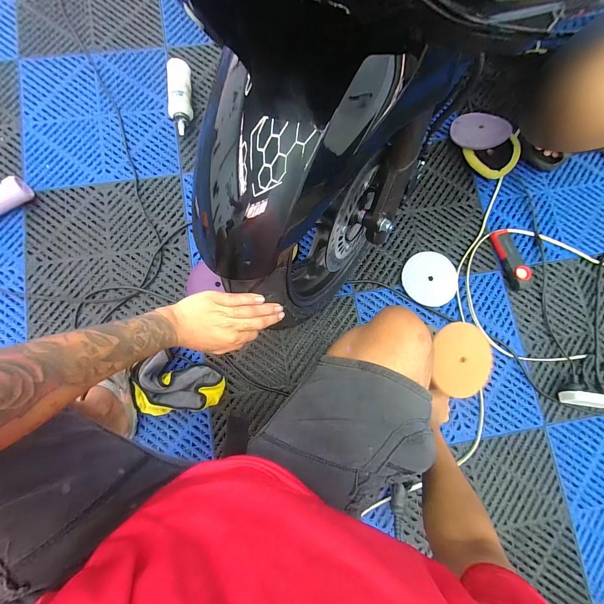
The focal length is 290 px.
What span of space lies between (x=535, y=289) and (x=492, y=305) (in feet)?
0.408

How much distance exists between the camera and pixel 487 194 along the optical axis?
2.614 feet

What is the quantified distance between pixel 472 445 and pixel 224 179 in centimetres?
80.1

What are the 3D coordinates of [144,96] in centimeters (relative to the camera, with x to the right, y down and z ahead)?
(-45.0, -58.6, 81.9)

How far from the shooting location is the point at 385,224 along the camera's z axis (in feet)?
1.574

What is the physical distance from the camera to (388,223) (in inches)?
18.90

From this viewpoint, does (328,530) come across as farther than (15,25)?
No

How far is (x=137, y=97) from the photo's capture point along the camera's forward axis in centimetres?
81.8

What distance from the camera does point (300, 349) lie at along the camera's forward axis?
2.390 feet

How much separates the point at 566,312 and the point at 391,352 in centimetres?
67.3

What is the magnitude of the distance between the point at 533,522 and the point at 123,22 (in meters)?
1.728

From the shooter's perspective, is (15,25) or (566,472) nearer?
(566,472)

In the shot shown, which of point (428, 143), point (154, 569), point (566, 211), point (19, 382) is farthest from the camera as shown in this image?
point (566, 211)

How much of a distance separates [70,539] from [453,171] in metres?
1.038

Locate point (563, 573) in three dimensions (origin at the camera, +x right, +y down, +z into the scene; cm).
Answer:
(60.4, 62.8, 66.4)

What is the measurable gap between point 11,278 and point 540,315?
137.8cm

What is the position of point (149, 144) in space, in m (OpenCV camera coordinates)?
(-0.425, -0.439, 0.799)

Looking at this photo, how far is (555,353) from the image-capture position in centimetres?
73.7

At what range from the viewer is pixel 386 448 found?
1.216 feet

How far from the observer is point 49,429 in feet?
1.025

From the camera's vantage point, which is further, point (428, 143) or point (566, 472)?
point (566, 472)

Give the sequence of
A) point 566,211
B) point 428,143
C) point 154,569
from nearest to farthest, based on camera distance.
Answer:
1. point 154,569
2. point 428,143
3. point 566,211

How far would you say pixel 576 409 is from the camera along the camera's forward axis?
2.373 feet
